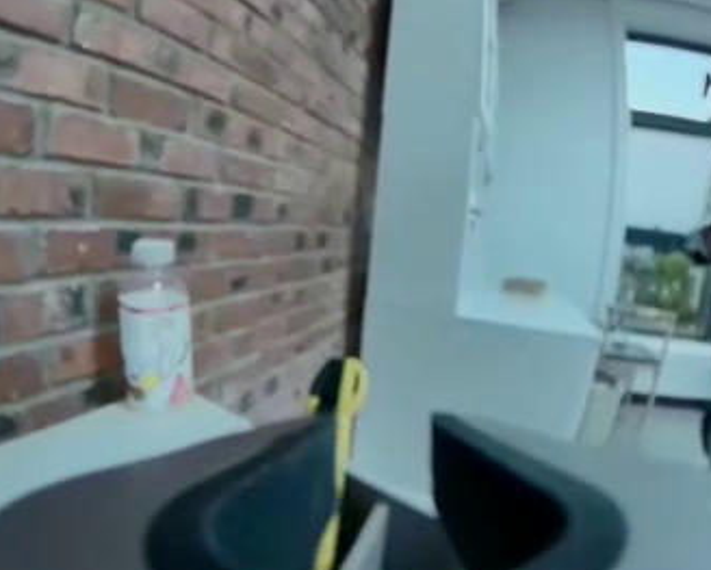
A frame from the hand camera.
Prompt: From the camera, how far is the knife at pixel x=350, y=399 in cm? Tell me briefly.
Response: 16.9 cm or so.

Prompt: From the camera, how far is the surface at x=469, y=389 in cm? Tell me briefly.
Response: 78.1 cm or so.

Prompt: From the camera, how far is the surface at x=126, y=57 in cm? Tell me briefly.
Response: 27.7 cm or so.

